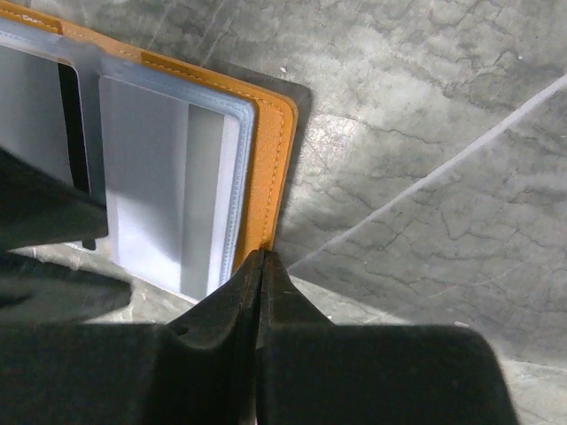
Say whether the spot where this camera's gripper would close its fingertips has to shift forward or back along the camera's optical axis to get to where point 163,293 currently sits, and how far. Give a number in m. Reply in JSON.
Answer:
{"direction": "forward", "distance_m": 0.047}

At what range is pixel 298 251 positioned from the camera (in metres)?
0.15

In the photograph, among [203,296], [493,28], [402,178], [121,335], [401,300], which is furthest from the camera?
[203,296]

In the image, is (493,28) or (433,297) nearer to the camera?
(493,28)

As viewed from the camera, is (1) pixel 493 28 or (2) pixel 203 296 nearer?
(1) pixel 493 28

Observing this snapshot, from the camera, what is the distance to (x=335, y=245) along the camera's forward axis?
0.452 ft

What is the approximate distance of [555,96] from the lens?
0.298 feet

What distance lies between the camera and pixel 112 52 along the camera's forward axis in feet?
0.43

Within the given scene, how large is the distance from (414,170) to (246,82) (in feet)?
0.19

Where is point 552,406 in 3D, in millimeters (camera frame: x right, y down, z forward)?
(91, 66, 130)

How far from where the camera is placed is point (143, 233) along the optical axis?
160mm

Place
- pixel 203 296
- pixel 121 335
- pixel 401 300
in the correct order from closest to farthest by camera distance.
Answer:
1. pixel 121 335
2. pixel 401 300
3. pixel 203 296

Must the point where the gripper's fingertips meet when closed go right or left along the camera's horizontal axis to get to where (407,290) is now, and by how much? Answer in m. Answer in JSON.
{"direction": "right", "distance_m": 0.050}

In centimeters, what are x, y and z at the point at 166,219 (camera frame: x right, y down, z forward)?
(-4.6, 0.3, 15.1)

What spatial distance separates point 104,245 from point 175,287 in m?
0.04

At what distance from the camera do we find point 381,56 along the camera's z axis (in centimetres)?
10.3

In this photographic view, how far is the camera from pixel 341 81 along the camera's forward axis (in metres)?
0.11

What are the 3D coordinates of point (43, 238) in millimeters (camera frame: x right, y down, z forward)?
(-93, 10, 147)

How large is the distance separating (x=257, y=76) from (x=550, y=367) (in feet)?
0.43

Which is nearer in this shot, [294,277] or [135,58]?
[135,58]

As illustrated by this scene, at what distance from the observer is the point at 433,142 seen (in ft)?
0.35

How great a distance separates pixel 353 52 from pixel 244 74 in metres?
0.04

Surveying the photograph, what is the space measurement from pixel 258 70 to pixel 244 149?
0.03 meters

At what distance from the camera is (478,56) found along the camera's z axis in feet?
0.31

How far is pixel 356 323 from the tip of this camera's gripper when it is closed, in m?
0.04

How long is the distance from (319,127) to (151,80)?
0.188 feet

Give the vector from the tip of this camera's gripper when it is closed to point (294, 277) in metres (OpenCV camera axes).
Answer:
(0.012, 0.008, 0.003)
